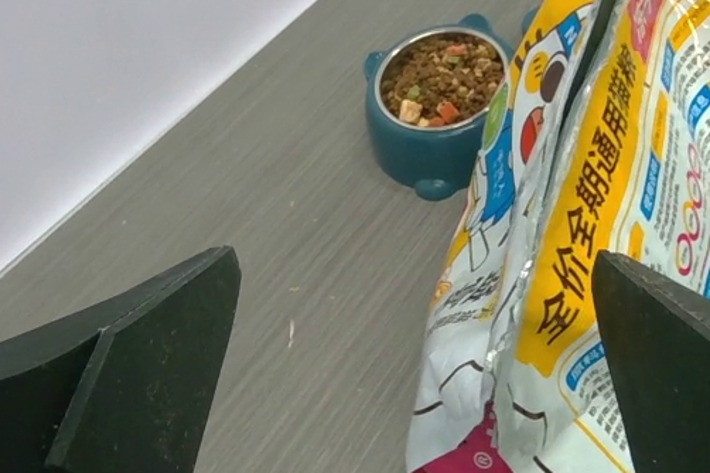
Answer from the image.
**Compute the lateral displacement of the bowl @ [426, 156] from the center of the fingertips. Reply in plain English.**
It's 0.006 metres right.

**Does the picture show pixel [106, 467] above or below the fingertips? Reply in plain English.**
In the picture, pixel [106, 467] is below the fingertips.

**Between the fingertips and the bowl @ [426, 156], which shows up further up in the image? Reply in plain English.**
In the image, the bowl @ [426, 156] appears further up.

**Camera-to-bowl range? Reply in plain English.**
The depth is 0.517 metres.

